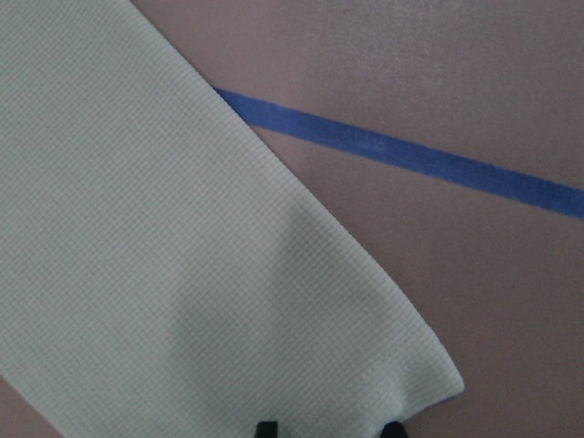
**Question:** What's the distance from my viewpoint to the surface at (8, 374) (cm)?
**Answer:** about 16.0 cm

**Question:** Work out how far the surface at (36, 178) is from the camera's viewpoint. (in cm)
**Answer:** about 16.3 cm

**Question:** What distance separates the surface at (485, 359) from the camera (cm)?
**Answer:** about 15.0 cm

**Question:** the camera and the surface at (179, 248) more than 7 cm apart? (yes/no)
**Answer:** yes

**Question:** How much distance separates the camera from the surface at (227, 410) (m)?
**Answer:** about 0.152 m

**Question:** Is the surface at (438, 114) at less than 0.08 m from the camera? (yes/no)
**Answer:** no

